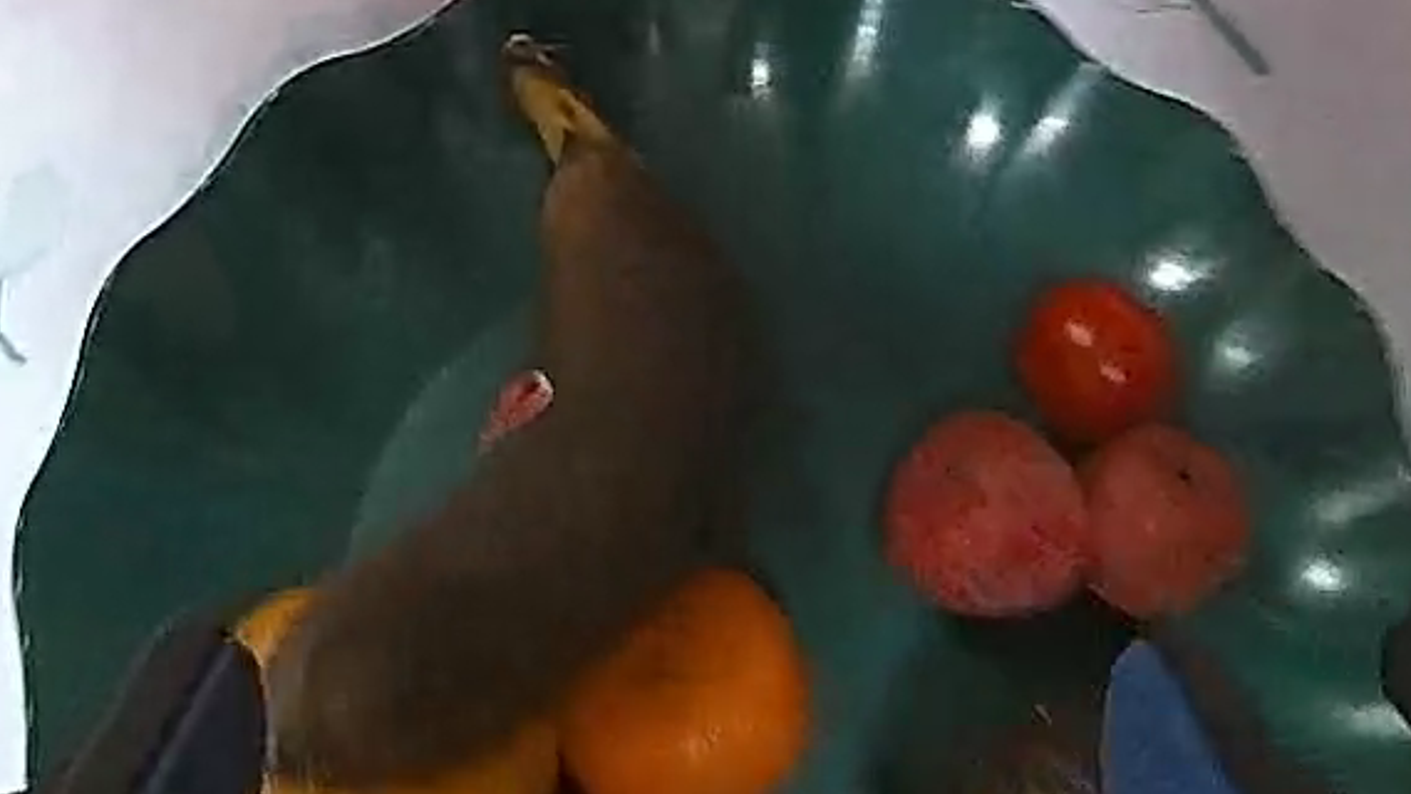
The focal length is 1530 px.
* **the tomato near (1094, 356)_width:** 3 cm.
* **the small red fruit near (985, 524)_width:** 3 cm.
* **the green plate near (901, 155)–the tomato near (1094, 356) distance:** 5 cm.
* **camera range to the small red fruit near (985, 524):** 23 cm.
